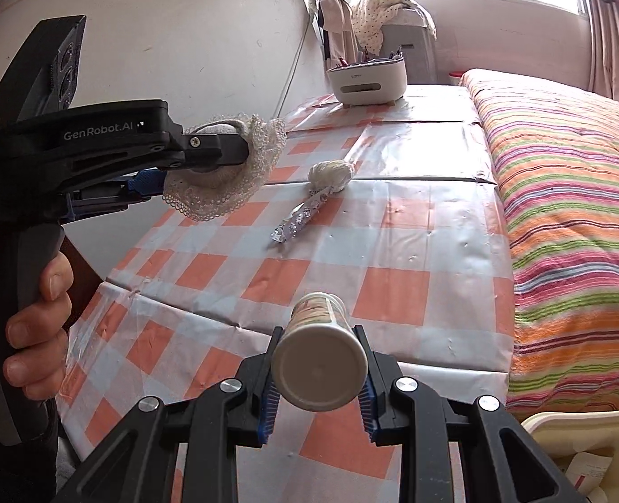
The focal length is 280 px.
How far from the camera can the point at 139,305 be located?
0.996 feet

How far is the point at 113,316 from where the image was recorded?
0.305m

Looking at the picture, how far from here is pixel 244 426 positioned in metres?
0.064

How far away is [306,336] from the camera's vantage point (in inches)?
3.04

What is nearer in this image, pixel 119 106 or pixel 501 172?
pixel 119 106

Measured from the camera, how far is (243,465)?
14.0 cm

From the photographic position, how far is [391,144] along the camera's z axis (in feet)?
1.408

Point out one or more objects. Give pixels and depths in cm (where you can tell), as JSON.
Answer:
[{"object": "crumpled white wad", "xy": [331, 173], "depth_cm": 32.9}, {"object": "small printed bottle", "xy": [321, 363], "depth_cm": 7.7}, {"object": "hat", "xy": [228, 188], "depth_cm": 15.4}, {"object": "white bin", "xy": [587, 444]}, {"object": "foil blister pack", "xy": [302, 219], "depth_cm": 31.6}]

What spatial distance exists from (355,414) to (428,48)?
2158 mm

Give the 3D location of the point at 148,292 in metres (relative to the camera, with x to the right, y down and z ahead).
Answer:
(-0.215, 0.051, 0.319)

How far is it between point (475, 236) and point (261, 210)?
0.274 m

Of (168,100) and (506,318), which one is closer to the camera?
(506,318)

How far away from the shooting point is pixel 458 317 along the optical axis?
179 millimetres

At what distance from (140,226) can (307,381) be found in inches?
28.80

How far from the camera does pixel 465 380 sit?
0.143m

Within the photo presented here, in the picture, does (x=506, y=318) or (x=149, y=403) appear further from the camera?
(x=506, y=318)

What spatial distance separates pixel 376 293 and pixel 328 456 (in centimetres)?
13.2

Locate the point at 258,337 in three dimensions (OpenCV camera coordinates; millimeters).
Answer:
(-43, 72, 221)
